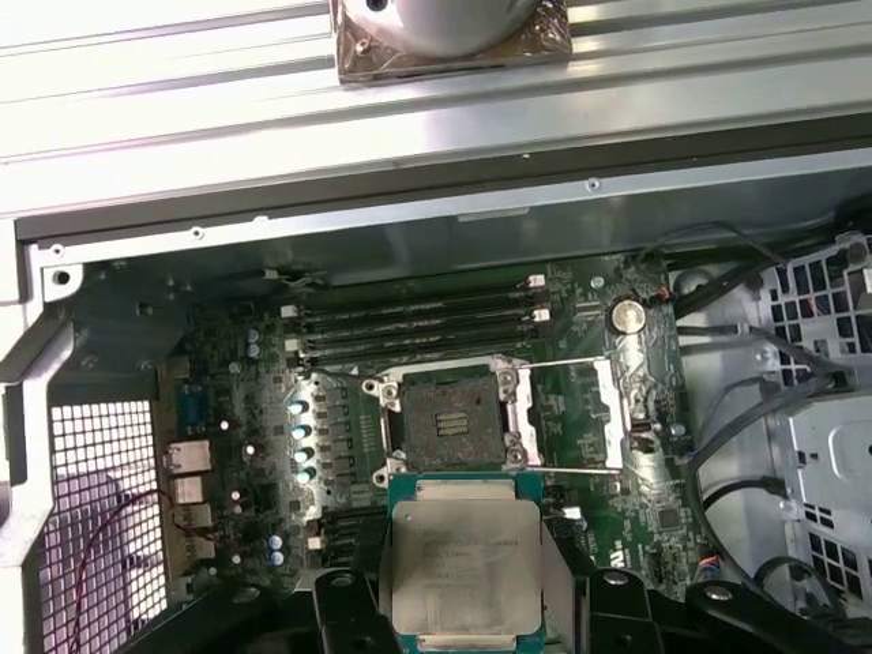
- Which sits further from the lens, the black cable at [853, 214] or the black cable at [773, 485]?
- The black cable at [773, 485] is more distant.
